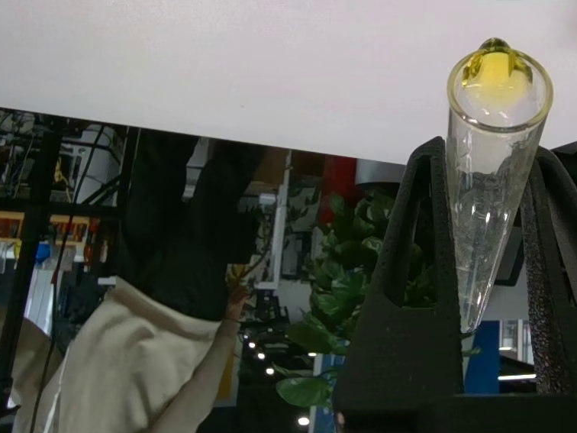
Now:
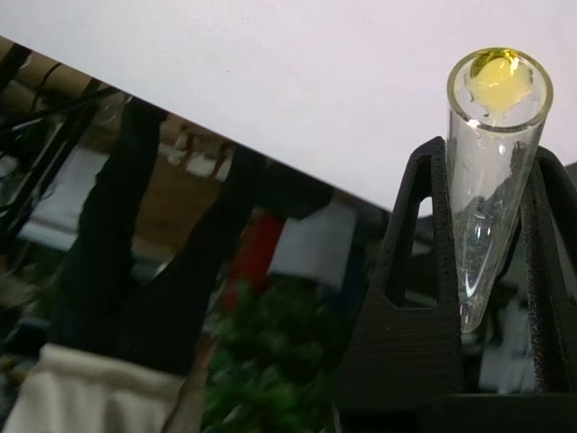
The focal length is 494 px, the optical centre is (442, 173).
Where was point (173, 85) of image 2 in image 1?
[198, 118]
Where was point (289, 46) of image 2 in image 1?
[292, 79]
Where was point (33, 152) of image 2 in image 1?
hidden
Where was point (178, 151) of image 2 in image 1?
hidden
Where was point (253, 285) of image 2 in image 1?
[344, 199]
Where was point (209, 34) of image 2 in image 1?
[209, 82]
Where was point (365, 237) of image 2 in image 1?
hidden
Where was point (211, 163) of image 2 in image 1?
hidden
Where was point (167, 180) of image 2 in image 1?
hidden
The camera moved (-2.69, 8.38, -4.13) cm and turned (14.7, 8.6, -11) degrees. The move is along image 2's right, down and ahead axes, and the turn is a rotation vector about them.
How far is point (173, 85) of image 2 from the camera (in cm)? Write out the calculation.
Match in image 1: (198, 118)
Lens distortion: small
Without the rotation = (198, 118) rotated by (-14.7, -8.6, 11) degrees = (105, 189)
Shift in y = 189 - 85 = 104 px
Pixels from centre = 189 - 173 = 16 px
Depth = (focal length × move down - pixels from centre × move ahead) / shift = (494 × 8.38 - 16 × (-4.13)) / 104 = (4139.72 - (-66.08)) / 104 = 4205.8 / 104 = 40.4 cm
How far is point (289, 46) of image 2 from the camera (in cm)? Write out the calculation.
Match in image 1: (292, 79)
Lens distortion: small
Without the rotation = (292, 79) rotated by (-14.7, -8.6, 11) degrees = (221, 170)
Shift in y = 170 - 46 = 124 px
Pixels from centre = 170 - 173 = -3 px
Depth = (focal length × move down - pixels from centre × move ahead) / shift = (494 × 8.38 - (-3) × (-4.13)) / 124 = (4139.72 - 12.39) / 124 = 4127.33 / 124 = 33.3 cm
